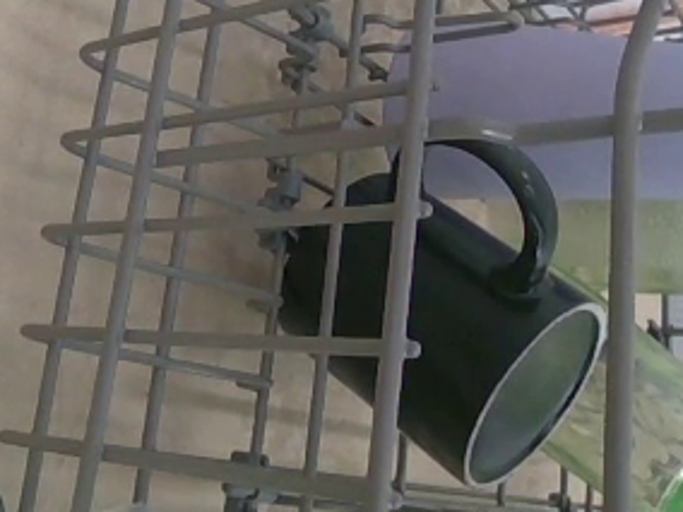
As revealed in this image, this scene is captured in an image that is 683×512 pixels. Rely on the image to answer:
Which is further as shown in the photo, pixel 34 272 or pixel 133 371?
pixel 133 371

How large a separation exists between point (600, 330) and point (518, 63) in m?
0.114

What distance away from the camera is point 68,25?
32.3cm

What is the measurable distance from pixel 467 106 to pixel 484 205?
0.129 metres

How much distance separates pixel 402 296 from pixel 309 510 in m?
0.235

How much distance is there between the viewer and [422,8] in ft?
0.678

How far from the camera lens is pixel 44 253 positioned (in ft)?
1.027

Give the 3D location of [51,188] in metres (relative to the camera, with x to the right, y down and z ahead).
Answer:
(-0.100, -0.023, 0.316)

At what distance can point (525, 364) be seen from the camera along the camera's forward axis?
35.1 centimetres

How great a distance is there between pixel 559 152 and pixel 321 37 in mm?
109

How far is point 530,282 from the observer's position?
0.324 meters

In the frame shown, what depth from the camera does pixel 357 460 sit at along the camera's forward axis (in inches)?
18.37

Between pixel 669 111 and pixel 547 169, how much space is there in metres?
0.211

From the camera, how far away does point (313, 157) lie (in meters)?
0.426

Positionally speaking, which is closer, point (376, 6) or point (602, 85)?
point (602, 85)

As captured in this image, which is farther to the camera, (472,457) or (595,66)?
(595,66)

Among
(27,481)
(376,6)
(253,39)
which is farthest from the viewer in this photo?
(376,6)

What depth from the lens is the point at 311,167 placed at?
0.423m

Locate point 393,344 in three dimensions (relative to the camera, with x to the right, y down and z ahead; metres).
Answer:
(0.010, 0.017, 0.190)

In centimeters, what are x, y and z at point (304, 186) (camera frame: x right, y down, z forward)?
(-1.7, -3.1, 41.2)

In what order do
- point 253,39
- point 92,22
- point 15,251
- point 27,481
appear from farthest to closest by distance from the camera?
1. point 253,39
2. point 92,22
3. point 15,251
4. point 27,481

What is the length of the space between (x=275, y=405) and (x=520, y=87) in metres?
0.170

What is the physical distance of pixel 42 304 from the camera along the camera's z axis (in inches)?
12.26
